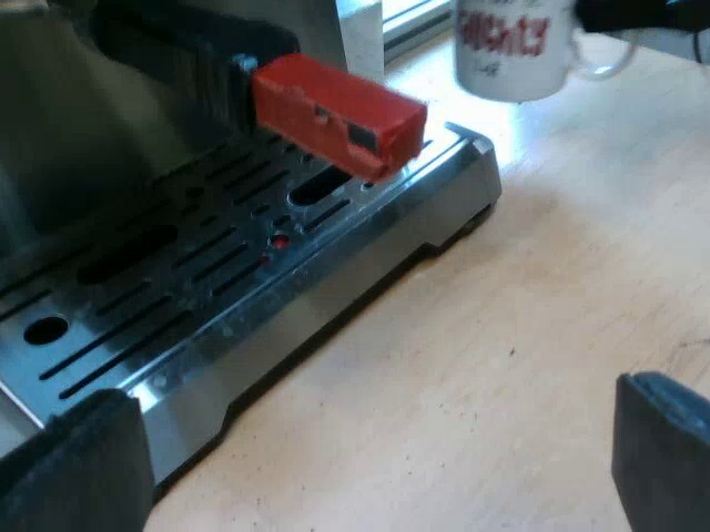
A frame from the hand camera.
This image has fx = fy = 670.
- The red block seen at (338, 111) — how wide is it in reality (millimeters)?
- 24 mm.
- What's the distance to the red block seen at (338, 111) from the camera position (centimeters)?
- 16.7 cm.
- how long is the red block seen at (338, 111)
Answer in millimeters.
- 50 mm.
